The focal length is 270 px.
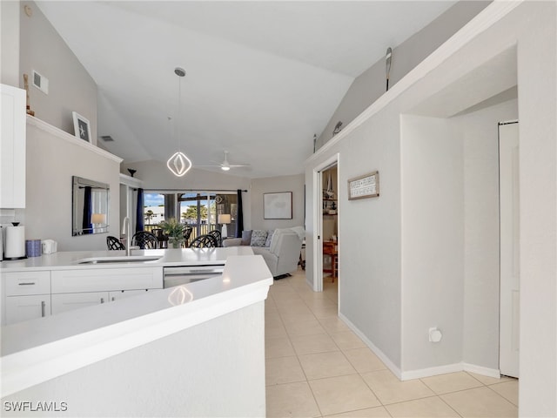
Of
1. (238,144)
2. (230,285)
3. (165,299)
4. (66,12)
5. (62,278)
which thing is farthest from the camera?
(238,144)

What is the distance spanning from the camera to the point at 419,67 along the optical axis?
1.86 m

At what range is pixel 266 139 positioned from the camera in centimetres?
544

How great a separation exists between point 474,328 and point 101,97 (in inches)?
238

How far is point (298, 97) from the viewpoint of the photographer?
387cm

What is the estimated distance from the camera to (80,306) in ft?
6.60

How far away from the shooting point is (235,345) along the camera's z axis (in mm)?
1033

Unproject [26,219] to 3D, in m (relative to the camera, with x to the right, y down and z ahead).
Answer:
(-2.42, 0.10, 2.63)

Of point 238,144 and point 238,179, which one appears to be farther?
point 238,179

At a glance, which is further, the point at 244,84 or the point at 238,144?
the point at 238,144

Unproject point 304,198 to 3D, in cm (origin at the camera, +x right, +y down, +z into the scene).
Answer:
(70, -27, 750)

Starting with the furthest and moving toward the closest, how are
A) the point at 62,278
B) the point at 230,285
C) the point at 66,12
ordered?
1. the point at 66,12
2. the point at 62,278
3. the point at 230,285

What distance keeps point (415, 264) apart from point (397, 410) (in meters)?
0.99

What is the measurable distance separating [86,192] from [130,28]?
2.09m

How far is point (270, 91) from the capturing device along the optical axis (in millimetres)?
3842

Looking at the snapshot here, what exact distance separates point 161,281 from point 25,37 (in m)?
3.05

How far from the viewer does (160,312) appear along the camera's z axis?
2.46ft

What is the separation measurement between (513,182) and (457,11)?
4.23 feet

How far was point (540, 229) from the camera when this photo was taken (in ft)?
3.72

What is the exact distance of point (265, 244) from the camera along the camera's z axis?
6.98m

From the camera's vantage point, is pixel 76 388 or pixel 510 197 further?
pixel 510 197

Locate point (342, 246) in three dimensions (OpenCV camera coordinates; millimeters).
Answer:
(784, 454, 3352)

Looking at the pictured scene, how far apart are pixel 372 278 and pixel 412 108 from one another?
1516 mm
